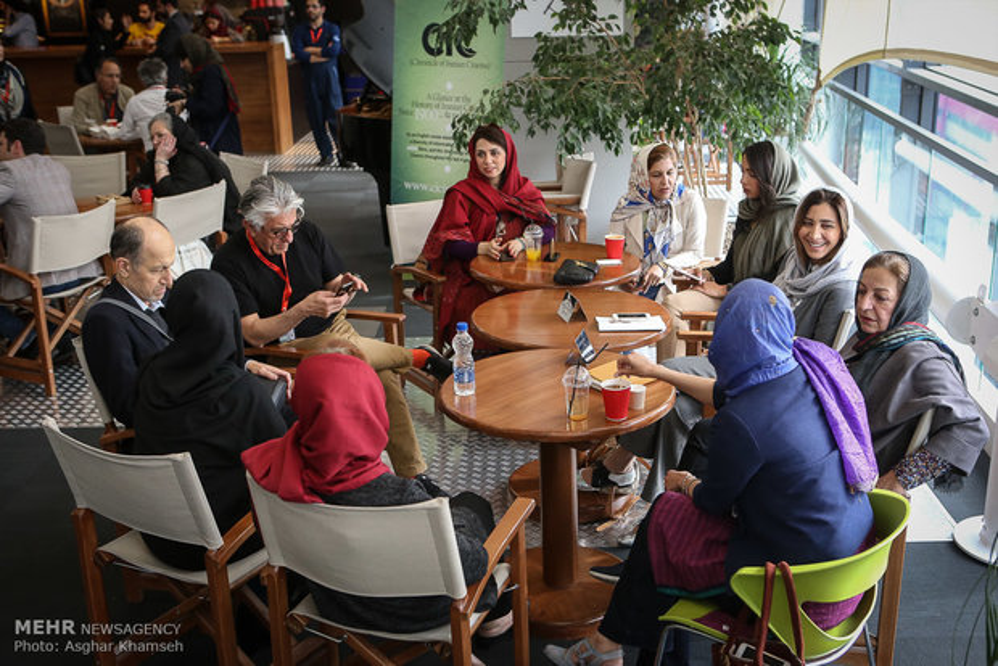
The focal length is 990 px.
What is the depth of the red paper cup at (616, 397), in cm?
305.1
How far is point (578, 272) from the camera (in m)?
4.473
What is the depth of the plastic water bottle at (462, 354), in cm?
337.5
